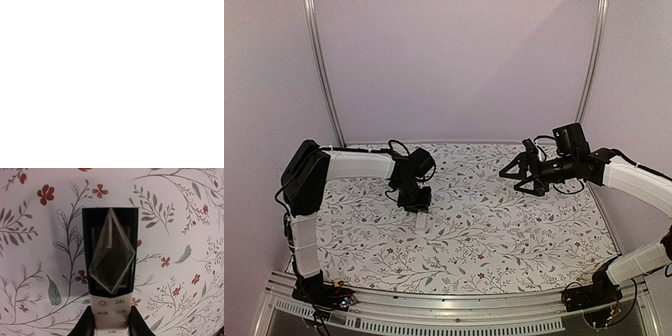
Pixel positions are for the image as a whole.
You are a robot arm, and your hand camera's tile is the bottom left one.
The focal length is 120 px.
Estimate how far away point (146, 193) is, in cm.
9.6
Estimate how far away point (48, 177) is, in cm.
7.8
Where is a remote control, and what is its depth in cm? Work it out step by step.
Pixel: (110, 313)
Endpoints: (87, 271), (135, 271)
Size in pixels = 135 - 87 = 48 px
Actual size ~ 2.7 cm
Distance = focal length * actual size / size in pixels = 120 * 2.7 / 48 = 6.8 cm
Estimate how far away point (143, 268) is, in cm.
11.2
